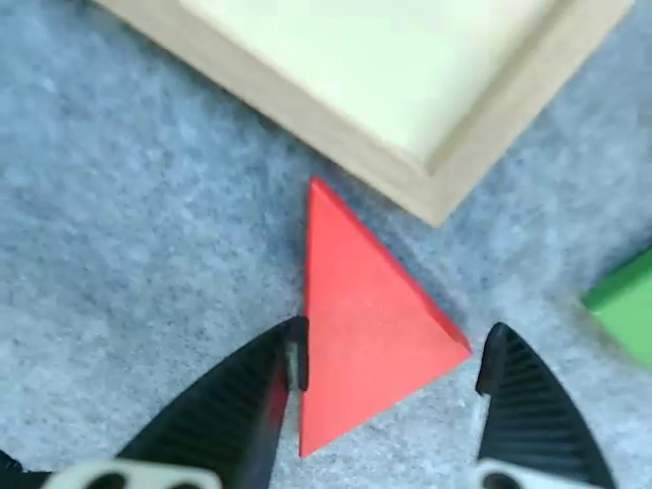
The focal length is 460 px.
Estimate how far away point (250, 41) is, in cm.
9.9
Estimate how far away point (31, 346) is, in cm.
14.7
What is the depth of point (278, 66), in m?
0.100
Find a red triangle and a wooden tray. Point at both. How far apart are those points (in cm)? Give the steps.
Red triangle: at (381, 341), depth ≈ 12.7 cm
Wooden tray: at (413, 92), depth ≈ 10.1 cm
Gap in the image plane ≈ 6.0 cm
Depth gap = 12.7 - 10.1 = 2.6 cm
Distance = √(gap in the image plane² + depth gap²) = √(6.0² + 2.6²) = 6.5 cm
